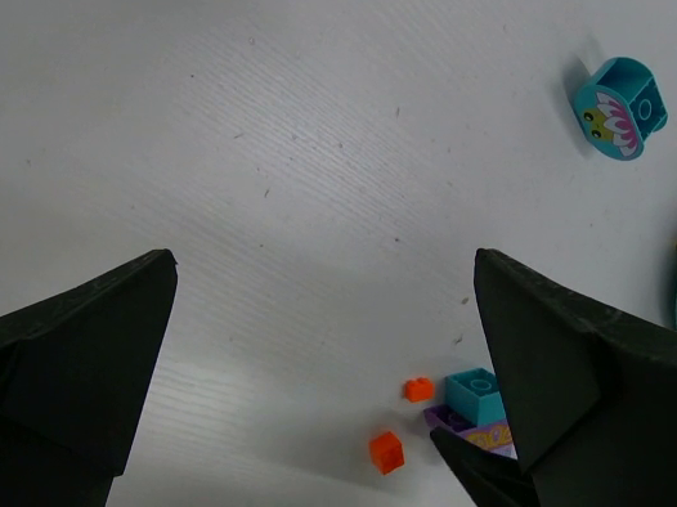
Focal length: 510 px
Answer right or left: which side of the small teal brick seen at (476, 395) is the gripper on in the image?
=> left
The gripper should back off from the larger orange-red brick seen at (386, 452); which way should it move sideways?
=> left
Is the smaller orange-red brick seen at (417, 389) within 9 cm of the gripper's fingertips in a straight line?
=> No.
Is the purple brick seen at (472, 433) located at a straight-line distance greater than 40 cm from the gripper's fingertips?
=> No.
i'm wondering: would 4 cm forward take the fingertips past the small teal brick seen at (476, 395)?
=> Yes.
